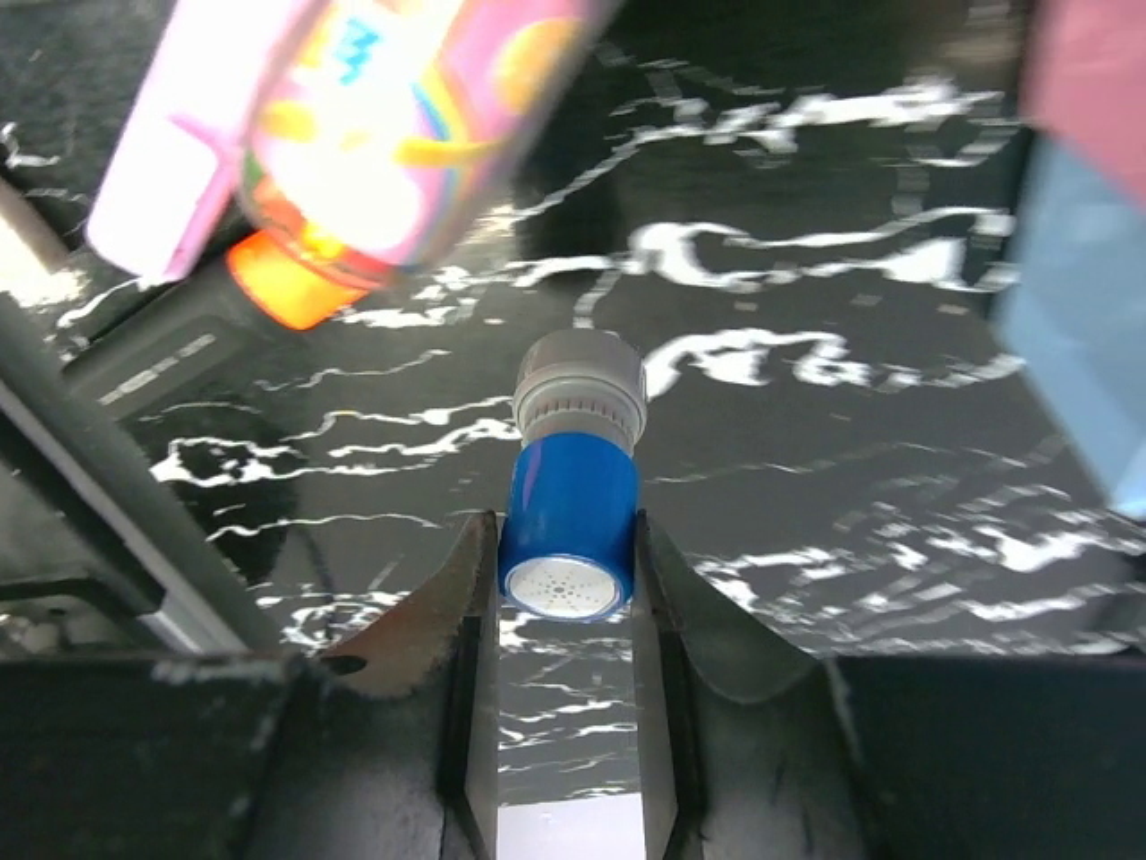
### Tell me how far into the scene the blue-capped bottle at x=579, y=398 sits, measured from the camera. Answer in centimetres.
14.7 cm.

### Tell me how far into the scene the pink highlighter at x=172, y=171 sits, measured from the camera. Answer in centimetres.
15.3 cm.

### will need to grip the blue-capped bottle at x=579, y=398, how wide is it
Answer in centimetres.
2.5 cm.

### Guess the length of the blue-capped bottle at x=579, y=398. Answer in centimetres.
6.3 cm.

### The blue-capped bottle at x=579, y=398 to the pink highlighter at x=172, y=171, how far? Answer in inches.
4.1 in.

